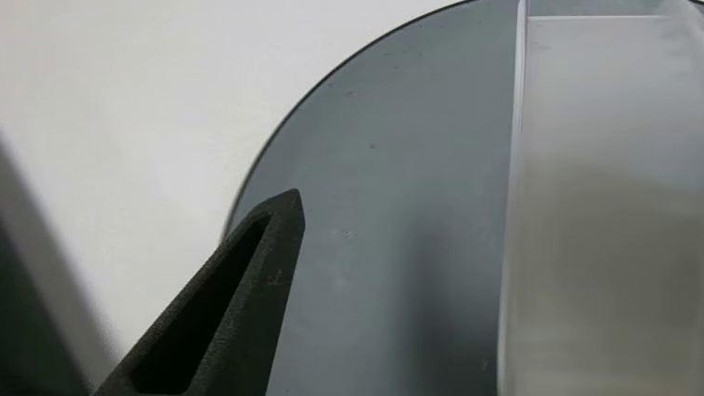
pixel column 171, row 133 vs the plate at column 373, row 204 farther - Pixel column 171, row 133
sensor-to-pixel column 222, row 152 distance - 279 millimeters
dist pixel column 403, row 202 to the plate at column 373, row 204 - 12 millimeters
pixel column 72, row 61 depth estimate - 322 millimeters
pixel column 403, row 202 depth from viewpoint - 237 millimeters
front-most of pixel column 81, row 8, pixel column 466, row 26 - Pixel column 466, row 26
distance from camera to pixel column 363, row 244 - 231 millimeters
